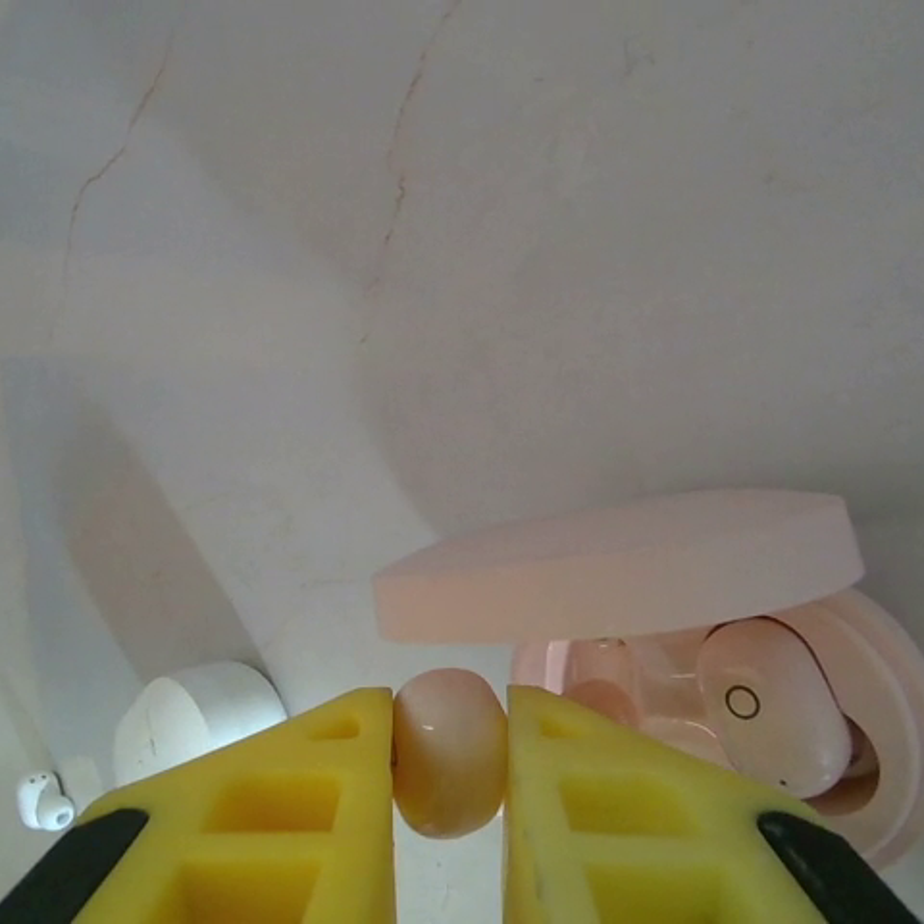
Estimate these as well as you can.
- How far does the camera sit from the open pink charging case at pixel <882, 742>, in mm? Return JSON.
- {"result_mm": 84}
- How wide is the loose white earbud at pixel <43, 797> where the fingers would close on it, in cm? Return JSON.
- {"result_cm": 2.2}
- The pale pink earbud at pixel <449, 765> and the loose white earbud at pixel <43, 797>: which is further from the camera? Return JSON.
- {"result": "loose white earbud"}
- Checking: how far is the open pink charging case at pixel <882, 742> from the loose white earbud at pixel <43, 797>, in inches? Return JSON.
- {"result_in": 12.0}
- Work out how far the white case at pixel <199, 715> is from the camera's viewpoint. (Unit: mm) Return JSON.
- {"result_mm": 174}
